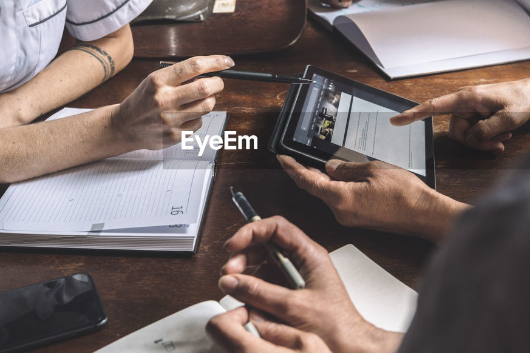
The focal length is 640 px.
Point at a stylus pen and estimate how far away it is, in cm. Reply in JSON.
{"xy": [248, 75], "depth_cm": 59.0}
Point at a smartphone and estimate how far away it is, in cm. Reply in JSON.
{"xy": [0, 324], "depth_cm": 43.1}
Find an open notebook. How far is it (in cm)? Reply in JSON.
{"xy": [112, 202], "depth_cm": 51.2}
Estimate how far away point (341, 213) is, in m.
0.495
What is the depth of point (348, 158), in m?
0.538
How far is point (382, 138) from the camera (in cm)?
56.4
